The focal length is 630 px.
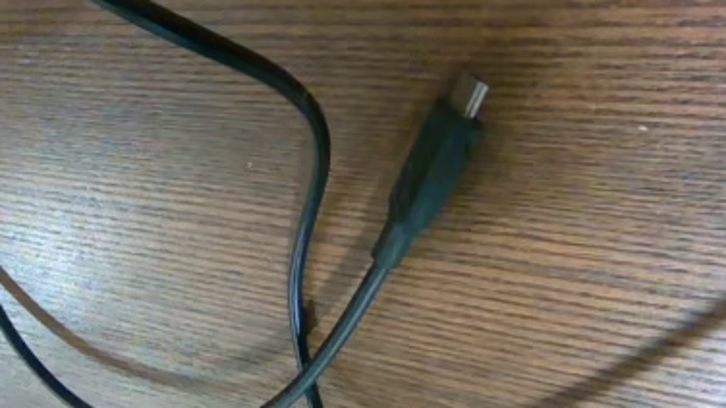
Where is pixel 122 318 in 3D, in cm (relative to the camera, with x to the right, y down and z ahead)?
(-6.9, 3.3, 17.1)

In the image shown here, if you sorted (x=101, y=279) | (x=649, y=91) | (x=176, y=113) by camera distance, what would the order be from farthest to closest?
(x=101, y=279) > (x=176, y=113) > (x=649, y=91)

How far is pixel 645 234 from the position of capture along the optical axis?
0.398 ft

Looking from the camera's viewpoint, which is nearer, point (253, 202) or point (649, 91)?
point (649, 91)

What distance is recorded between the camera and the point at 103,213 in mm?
161

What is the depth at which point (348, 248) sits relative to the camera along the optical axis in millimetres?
141

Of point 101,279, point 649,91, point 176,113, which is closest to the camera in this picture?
point 649,91

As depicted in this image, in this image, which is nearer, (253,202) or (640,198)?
(640,198)

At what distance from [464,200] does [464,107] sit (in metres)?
0.02

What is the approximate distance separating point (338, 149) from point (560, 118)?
0.04m

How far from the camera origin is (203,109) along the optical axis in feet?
0.47

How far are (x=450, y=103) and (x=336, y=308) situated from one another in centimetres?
5.4

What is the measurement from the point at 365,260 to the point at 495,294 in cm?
2.8

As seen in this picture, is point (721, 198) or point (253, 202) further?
point (253, 202)

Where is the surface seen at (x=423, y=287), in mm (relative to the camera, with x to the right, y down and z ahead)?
(13, 18, 139)

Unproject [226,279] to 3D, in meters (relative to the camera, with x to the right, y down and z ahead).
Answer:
(-0.034, 0.019, 0.155)

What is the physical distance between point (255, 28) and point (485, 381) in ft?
0.30

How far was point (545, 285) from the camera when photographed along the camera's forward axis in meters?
0.13

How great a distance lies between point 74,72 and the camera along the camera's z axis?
150 mm

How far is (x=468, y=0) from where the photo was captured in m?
0.12

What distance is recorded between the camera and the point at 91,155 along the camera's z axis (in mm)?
157

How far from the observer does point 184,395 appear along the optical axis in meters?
0.17
